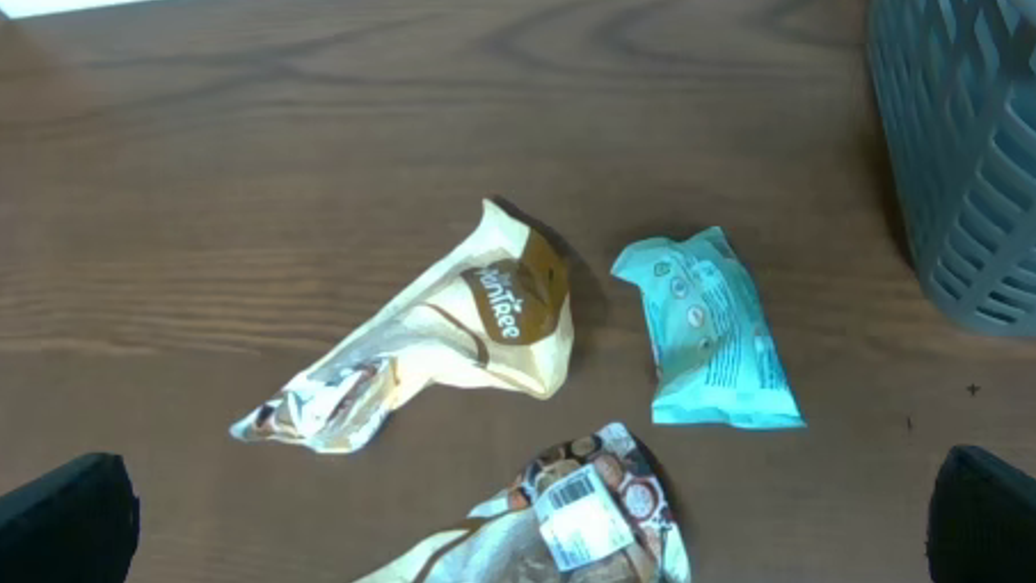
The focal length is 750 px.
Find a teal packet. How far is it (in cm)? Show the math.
Pixel: (721, 373)
Edges: (678, 242), (729, 423)
Apparent span = sqrt((729 - 678)^2 + (423 - 242)^2) = 188 px
Physical span ≈ 10.0 cm
Depth = focal length * physical span / apparent span = 750 * 10.0 / 188 = 39.9 cm
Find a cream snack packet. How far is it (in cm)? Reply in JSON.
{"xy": [472, 330], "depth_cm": 42.0}
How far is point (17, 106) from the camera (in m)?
0.69
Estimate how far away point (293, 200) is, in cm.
55.5
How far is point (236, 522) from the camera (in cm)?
45.4
